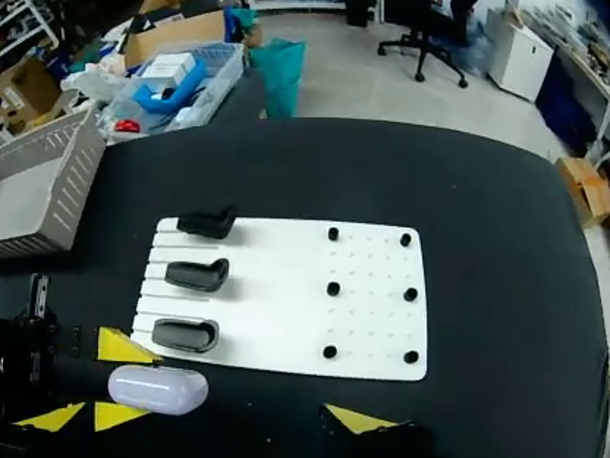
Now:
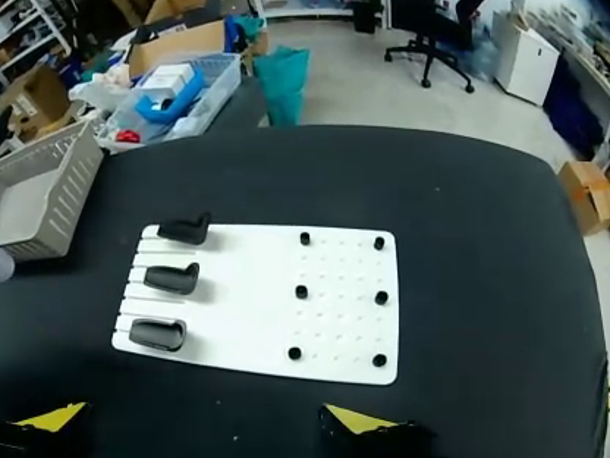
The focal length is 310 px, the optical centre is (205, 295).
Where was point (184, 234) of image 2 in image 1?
[207, 227]
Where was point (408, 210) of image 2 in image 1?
[428, 207]
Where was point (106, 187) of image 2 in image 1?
[111, 178]
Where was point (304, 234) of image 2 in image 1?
[332, 229]
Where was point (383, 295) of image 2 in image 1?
[412, 292]
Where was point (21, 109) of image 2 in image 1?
[8, 102]
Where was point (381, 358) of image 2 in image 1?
[413, 355]
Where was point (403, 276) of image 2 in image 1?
[429, 273]
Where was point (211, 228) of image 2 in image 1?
[237, 221]
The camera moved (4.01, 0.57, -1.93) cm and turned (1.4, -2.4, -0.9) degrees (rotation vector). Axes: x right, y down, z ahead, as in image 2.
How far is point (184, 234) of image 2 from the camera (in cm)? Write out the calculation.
In image 1: (207, 227)
Lens distortion: small
With the camera's turn undone = (207, 227) rotated by (-1.4, 2.4, 0.9) degrees = (221, 235)
Disparity in x = 221 - 184 = 37 px
Pixels from centre = 221 - 205 = 16 px
Depth = (focal length * move right - pixels from centre * move ahead) / disparity = (310 * 4.01 - 16 * (-1.93)) / 37 = (1243.1 - (-30.88)) / 37 = 1273.98 / 37 = 34.4 cm
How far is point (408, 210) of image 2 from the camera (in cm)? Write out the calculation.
In image 1: (428, 207)
Lens distortion: too large to triangulate
Depth by eye ≈ 29.5 cm
